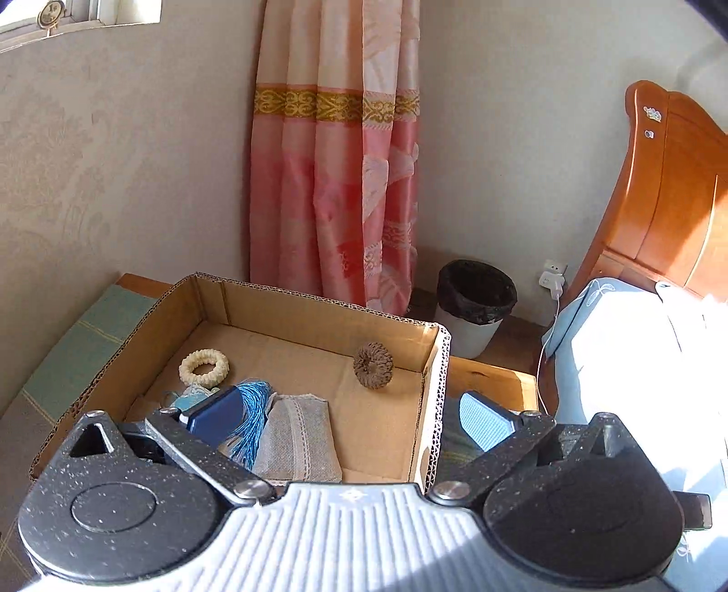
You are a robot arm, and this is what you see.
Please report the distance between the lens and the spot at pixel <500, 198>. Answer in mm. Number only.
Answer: 937
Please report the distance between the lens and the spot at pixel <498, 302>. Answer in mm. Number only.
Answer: 1000
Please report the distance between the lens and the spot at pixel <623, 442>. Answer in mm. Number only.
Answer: 70
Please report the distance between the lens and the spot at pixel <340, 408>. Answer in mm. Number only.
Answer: 283
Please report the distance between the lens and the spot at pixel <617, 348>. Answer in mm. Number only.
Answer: 599
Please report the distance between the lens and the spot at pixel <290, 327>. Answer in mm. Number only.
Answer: 319
